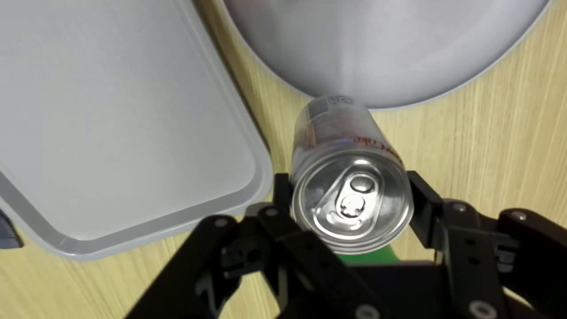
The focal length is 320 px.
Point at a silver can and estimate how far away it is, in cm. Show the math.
Position in the image: (353, 202)
Edge pixels: (291, 176), (405, 173)
Apparent size = √((405 - 291)² + (176 - 173)²) = 114 px
True size ≈ 5.1 cm
Depth = focal length · true size / apparent size = 320 · 5.1 / 114 = 14.3 cm
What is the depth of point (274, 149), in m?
0.329
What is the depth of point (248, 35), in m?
0.270
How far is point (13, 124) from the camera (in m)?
0.326
